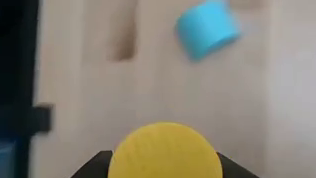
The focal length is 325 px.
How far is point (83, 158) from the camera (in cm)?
26.1
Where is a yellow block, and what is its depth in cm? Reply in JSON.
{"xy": [165, 177], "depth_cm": 8.2}
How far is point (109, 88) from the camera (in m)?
0.257
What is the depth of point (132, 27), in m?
0.252
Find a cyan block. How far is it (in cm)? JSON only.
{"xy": [207, 28], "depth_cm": 21.4}
